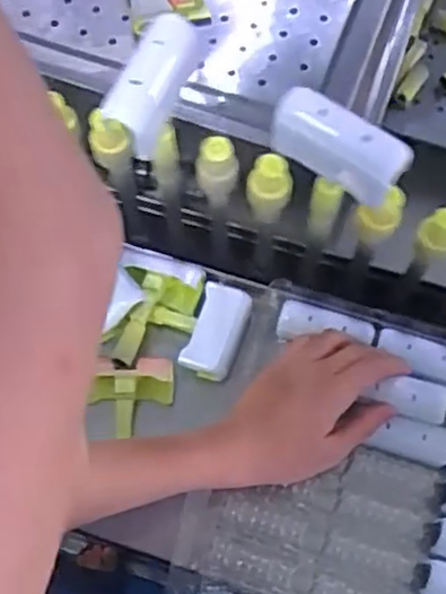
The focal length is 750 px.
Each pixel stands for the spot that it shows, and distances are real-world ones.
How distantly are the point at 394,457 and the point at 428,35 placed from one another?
0.42 metres

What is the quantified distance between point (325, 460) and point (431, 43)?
43.6 centimetres

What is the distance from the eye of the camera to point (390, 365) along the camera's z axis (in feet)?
1.85

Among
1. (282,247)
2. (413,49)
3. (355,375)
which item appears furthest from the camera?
(413,49)

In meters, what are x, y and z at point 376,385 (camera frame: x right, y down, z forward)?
(0.116, 0.067, 0.565)

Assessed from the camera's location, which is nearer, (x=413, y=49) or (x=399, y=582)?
(x=399, y=582)

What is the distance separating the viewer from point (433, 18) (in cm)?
74.4

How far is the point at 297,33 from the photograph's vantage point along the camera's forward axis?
27.01 inches

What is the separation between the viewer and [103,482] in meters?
0.48

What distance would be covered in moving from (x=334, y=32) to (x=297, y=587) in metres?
0.48

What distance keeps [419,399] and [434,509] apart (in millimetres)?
91

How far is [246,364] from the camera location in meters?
0.65

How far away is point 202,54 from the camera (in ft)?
2.25

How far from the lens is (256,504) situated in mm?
565

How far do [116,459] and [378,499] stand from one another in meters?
0.21

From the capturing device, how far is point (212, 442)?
0.52 m

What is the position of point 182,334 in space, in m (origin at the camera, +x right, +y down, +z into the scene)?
(-0.034, 0.032, 0.630)

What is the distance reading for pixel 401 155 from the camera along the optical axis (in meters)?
0.41

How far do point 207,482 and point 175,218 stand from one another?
257 millimetres

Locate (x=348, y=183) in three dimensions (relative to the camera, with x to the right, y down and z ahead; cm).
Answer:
(7.3, -6.5, 44.2)

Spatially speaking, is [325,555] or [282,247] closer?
[325,555]

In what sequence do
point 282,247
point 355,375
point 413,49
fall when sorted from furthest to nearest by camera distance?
point 413,49 → point 282,247 → point 355,375

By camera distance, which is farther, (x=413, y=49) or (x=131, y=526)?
(x=413, y=49)
